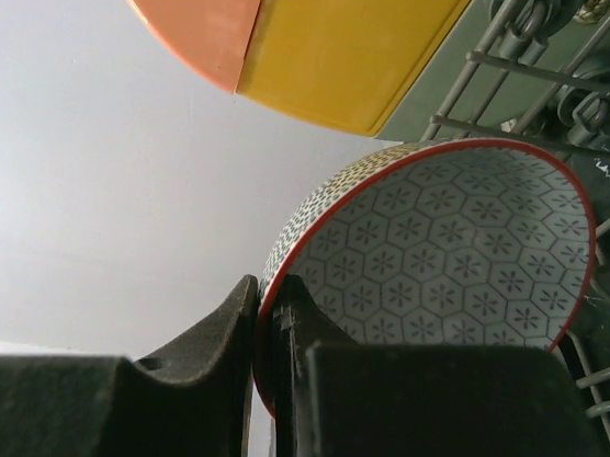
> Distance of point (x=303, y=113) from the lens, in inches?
9.0 inches
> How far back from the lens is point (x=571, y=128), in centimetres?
23.0 centimetres
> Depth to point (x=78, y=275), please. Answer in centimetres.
77.3 centimetres
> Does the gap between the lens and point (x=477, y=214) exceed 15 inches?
No
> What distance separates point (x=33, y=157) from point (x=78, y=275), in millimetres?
301 millimetres
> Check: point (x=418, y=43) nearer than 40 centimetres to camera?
Yes
